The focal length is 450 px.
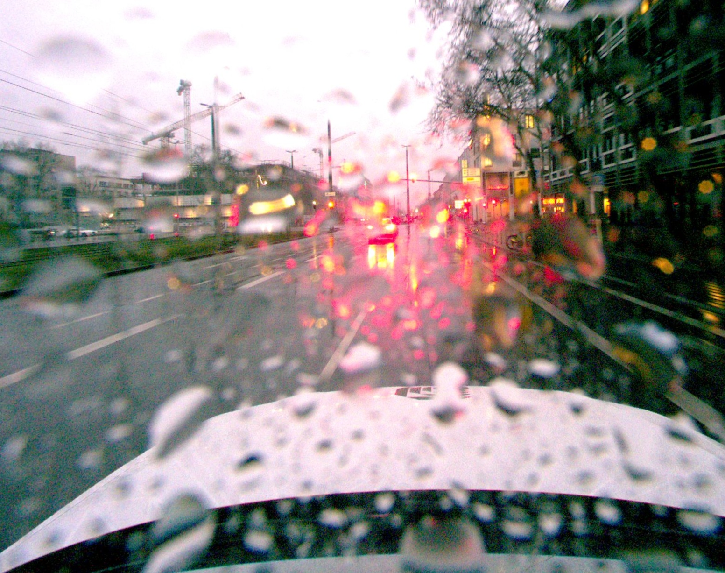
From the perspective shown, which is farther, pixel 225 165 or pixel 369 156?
pixel 369 156

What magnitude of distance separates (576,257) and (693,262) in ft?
13.7

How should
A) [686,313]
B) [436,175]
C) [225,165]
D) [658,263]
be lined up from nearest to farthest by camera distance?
[686,313], [658,263], [225,165], [436,175]

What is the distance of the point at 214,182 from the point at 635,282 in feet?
59.5

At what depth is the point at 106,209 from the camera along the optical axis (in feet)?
176

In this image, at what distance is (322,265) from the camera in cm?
5198

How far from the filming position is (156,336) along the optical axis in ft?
22.4

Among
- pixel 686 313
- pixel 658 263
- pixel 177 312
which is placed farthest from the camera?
pixel 658 263

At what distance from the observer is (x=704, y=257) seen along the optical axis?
11509 millimetres

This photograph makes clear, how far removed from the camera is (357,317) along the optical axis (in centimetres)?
731

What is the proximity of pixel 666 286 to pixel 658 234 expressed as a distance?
11.0 m

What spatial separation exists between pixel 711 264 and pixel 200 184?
45183mm

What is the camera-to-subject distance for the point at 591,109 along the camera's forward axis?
15.4 meters

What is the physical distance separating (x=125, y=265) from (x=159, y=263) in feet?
3.74

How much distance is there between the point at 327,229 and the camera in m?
51.4

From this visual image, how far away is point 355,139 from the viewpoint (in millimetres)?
49548

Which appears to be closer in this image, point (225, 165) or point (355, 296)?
point (355, 296)

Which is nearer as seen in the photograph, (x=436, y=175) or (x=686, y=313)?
(x=686, y=313)

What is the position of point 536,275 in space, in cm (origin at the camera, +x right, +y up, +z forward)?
(753, 44, 1893)

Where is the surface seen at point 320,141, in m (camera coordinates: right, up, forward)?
(-4.64, 15.82, 49.30)

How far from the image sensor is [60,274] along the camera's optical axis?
13.5m

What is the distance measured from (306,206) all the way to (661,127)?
117 feet

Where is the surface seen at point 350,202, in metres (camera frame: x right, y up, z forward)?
(-1.23, 9.42, 51.16)
